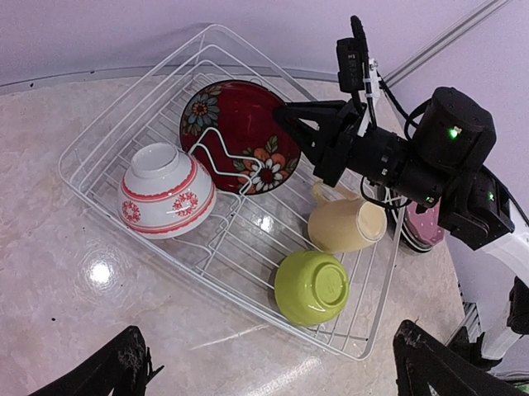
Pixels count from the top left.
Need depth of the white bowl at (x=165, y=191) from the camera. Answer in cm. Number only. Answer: 26.0
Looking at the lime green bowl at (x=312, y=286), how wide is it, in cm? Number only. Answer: 10.1
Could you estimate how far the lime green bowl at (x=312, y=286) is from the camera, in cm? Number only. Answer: 35.2
